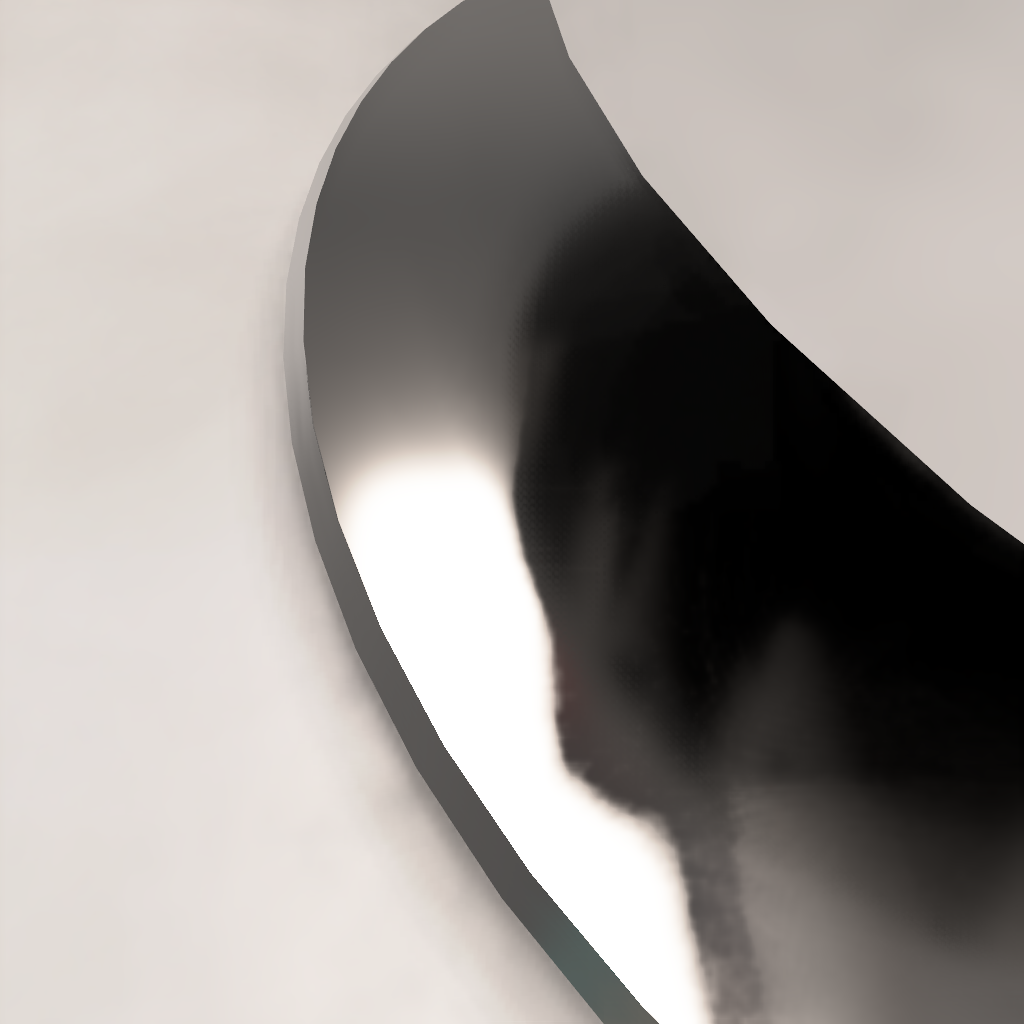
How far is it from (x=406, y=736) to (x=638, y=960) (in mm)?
94

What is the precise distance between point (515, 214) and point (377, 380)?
0.12 meters

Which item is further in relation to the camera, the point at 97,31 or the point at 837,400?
the point at 97,31

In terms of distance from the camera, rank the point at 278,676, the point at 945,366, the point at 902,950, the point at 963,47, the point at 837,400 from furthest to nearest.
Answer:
1. the point at 837,400
2. the point at 278,676
3. the point at 902,950
4. the point at 945,366
5. the point at 963,47

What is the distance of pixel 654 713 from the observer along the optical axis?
227 mm

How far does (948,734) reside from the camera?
0.23m

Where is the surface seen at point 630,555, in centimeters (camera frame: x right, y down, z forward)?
(4.4, 1.6, 25.4)

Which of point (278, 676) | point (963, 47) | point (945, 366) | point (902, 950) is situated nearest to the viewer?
point (963, 47)

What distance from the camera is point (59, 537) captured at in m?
0.30

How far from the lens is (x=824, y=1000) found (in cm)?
19.4

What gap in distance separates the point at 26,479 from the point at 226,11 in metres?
0.41

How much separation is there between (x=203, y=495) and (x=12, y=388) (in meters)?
0.11

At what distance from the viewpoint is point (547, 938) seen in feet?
0.66

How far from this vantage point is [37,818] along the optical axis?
0.24 metres

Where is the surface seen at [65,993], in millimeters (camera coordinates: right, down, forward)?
(-144, 155, 221)

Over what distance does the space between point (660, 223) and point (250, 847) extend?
334mm

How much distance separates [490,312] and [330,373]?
0.08 metres

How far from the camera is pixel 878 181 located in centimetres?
11.7

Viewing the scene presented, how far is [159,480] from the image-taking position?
0.32m

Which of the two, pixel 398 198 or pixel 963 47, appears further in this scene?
pixel 398 198

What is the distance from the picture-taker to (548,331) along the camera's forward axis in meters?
0.30

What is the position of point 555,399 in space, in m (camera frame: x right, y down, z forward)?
(0.018, -0.047, 0.287)

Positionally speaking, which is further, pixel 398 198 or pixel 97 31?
pixel 97 31
